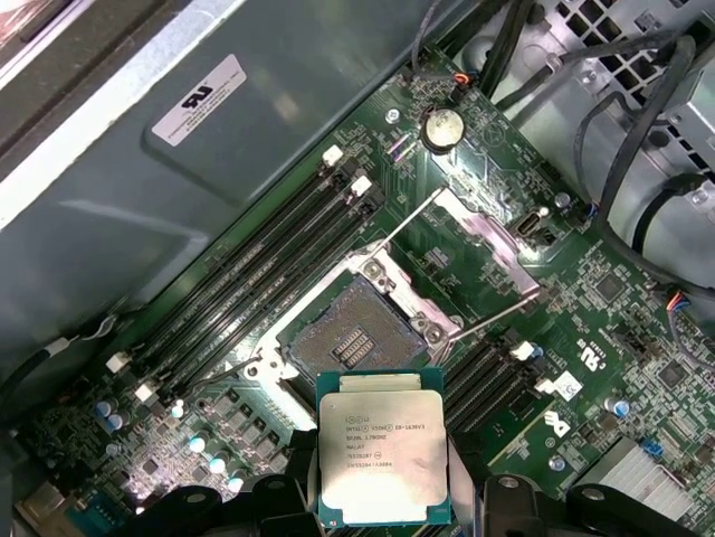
Relative to the camera, the grey case wall @ (248, 157) sits at a depth of 18cm.
In this photo, of point (353, 278) and the cpu @ (384, 453), the more distant one is point (353, 278).
The camera depth at the green circuit board @ (625, 369) is 24cm.
Looking through the camera, the white sticker @ (198, 101) is about 12cm away.
The green circuit board @ (625, 369) and the grey case wall @ (248, 157) are 22cm apart.
The distance between the lens and point (645, 368) is 24cm.
Seen from the camera, point (611, 293) lies at a depth of 24cm.
In the comparison between point (625, 109) and point (354, 17), the closer to the camera is point (354, 17).
